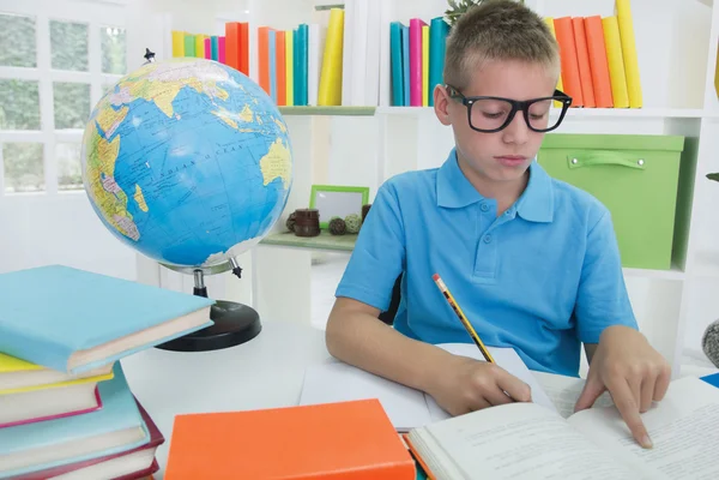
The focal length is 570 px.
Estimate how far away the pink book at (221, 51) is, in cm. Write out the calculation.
Endpoints: (221, 36), (221, 63)
Actual span ~ 10.5 cm
Span in the image = 63 - 36 = 27 px
Distance from the camera = focal length * actual span / span in the image = 570 * 10.5 / 27 = 221.7 cm
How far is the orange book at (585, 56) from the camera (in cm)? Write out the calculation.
Endpoints: (577, 17), (590, 107)
Actual span ~ 28.0 cm
Span in the image = sqrt((590 - 577)**2 + (107 - 17)**2) = 91 px
Distance from the camera = focal length * actual span / span in the image = 570 * 28.0 / 91 = 175.4 cm
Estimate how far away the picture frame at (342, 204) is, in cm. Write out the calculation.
Endpoints: (309, 202), (368, 202)
Actual span ~ 23.8 cm
Span in the image = 368 - 309 = 59 px
Distance from the camera = focal length * actual span / span in the image = 570 * 23.8 / 59 = 229.9 cm
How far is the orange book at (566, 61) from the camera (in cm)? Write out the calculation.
Endpoints: (562, 17), (574, 107)
Actual span ~ 27.7 cm
Span in the image = sqrt((574 - 562)**2 + (107 - 17)**2) = 91 px
Distance from the camera = focal length * actual span / span in the image = 570 * 27.7 / 91 = 173.5 cm
